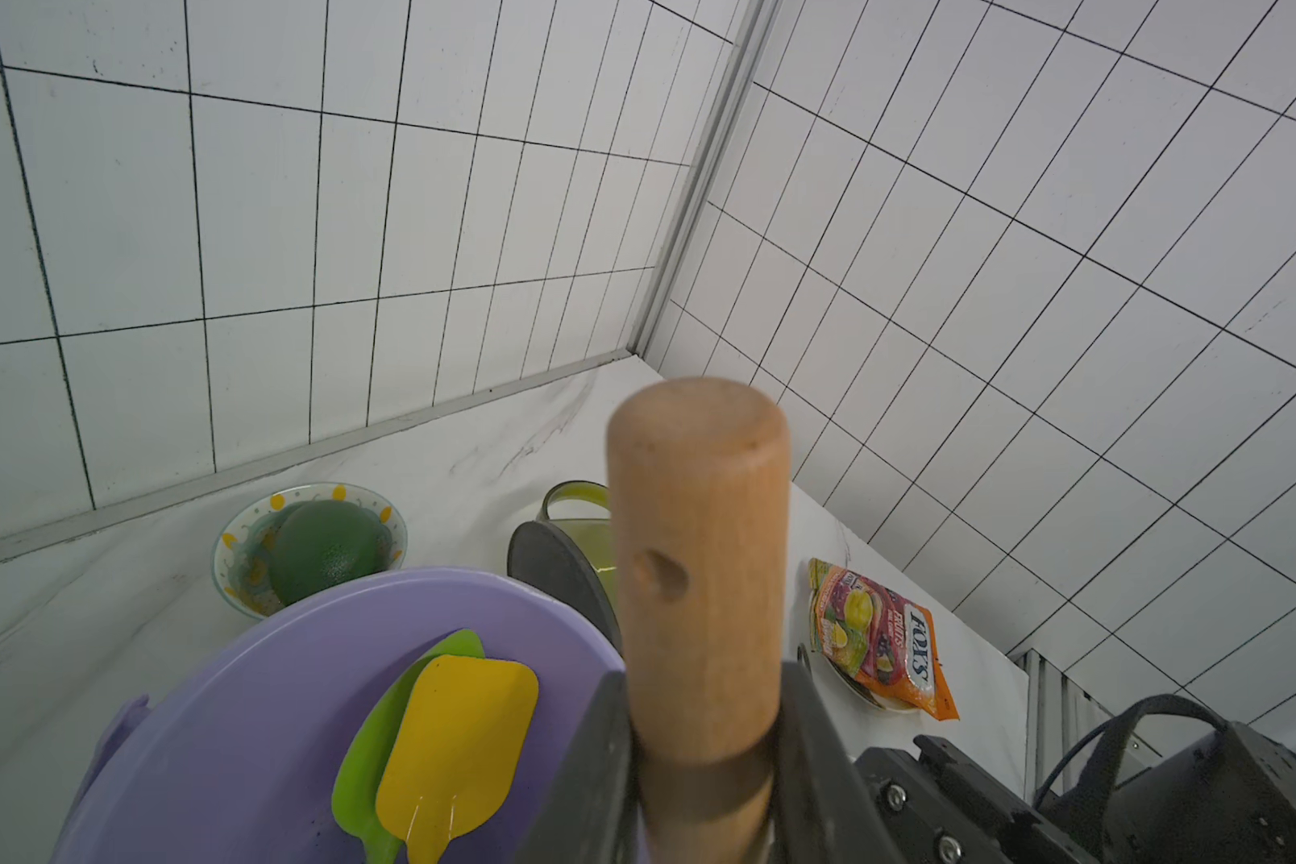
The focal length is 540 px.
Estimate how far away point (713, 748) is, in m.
0.069
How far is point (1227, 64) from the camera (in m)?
0.503
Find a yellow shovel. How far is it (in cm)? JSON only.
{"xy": [460, 737], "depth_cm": 27.2}
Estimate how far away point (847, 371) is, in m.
0.766
